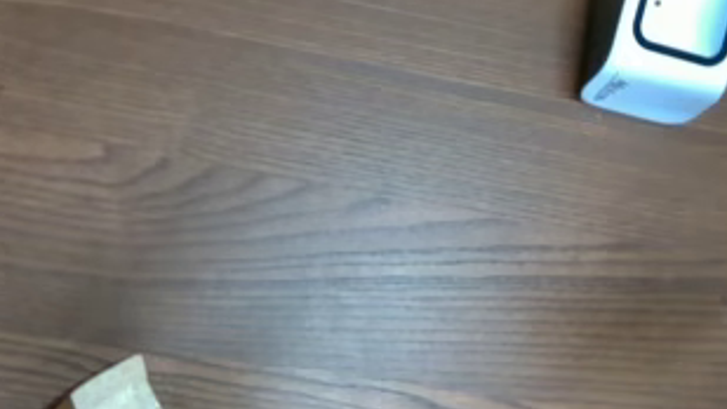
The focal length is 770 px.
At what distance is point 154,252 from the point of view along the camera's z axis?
485 millimetres

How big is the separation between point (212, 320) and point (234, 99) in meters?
0.146

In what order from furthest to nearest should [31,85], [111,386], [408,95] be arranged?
1. [408,95]
2. [31,85]
3. [111,386]

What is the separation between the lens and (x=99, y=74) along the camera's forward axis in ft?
1.634

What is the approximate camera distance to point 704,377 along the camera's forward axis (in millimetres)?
537

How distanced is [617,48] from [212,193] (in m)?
0.283

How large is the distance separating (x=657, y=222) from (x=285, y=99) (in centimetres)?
28.2

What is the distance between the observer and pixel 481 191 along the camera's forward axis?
1.741 feet

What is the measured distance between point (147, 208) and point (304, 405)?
160 millimetres

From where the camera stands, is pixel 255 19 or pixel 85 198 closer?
pixel 85 198

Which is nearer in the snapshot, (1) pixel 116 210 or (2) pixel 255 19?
(1) pixel 116 210

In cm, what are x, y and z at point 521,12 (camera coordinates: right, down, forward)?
(11.7, -14.3, 56.2)

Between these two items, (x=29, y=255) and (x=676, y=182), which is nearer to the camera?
(x=29, y=255)

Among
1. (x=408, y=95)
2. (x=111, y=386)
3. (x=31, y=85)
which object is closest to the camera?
(x=111, y=386)

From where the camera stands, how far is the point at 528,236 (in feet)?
1.744

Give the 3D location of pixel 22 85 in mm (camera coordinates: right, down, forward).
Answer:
(-216, -76, 488)

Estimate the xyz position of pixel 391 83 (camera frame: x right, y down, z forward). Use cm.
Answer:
(2.0, -8.5, 53.3)

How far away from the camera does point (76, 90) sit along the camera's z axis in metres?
0.494

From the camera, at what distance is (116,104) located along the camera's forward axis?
497 mm

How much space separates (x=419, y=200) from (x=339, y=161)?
0.061 m

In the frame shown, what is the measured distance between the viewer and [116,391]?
453mm

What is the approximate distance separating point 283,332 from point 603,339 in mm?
221

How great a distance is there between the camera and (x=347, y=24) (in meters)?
0.535
